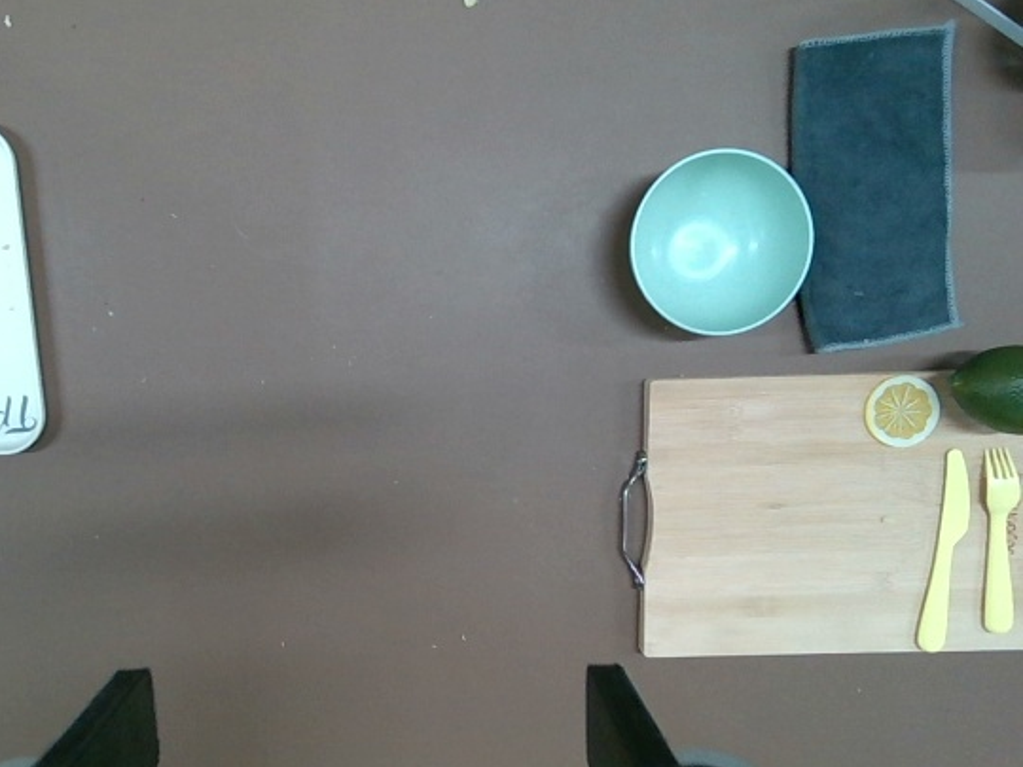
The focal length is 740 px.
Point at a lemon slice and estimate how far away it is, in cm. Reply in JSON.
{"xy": [902, 404], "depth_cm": 58.4}
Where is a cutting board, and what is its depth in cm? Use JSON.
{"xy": [792, 527], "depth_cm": 60.2}
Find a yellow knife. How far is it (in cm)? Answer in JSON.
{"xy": [953, 517], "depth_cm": 59.8}
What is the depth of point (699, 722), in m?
0.637
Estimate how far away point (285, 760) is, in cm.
65.0
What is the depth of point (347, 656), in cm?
63.5
